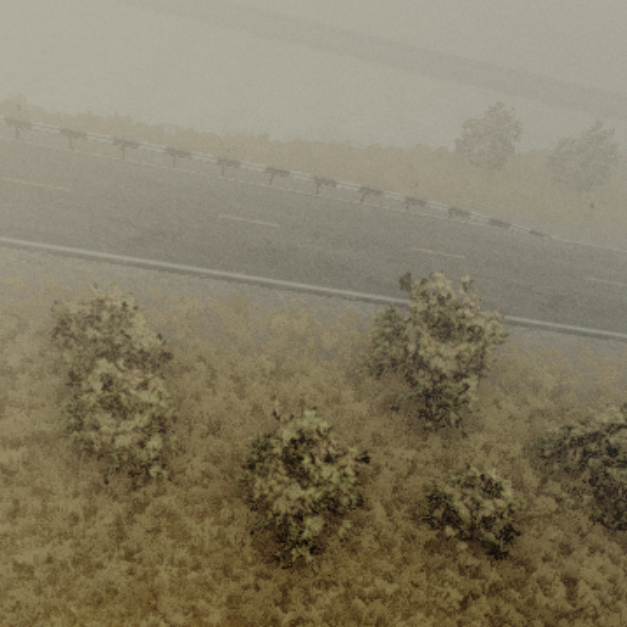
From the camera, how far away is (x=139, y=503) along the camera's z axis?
37.1ft

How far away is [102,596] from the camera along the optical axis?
30.9 ft

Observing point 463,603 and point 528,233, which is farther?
point 528,233

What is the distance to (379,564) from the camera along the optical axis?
10.8 meters

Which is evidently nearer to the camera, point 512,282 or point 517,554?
point 517,554

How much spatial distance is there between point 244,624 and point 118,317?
7.13 m

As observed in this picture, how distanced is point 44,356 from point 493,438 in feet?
38.0

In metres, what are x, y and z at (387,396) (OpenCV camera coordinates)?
(2.08, 2.41, 15.51)

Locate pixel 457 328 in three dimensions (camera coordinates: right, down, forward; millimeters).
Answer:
(3562, 458, 13946)

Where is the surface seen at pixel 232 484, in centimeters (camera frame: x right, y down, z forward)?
(-179, 379, 1187)

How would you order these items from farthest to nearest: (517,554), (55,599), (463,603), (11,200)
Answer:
(11,200)
(517,554)
(463,603)
(55,599)

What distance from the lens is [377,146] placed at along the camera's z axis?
30.9m

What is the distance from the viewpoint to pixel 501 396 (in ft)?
53.9

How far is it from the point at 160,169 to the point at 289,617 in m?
18.9

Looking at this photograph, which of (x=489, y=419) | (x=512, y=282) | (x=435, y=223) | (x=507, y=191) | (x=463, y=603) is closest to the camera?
(x=463, y=603)

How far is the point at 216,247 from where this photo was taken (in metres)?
19.5

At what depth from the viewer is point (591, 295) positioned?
22.4 meters

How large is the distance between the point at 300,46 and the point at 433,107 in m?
13.1

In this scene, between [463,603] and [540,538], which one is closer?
[463,603]

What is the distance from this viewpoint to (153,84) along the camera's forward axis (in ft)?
113
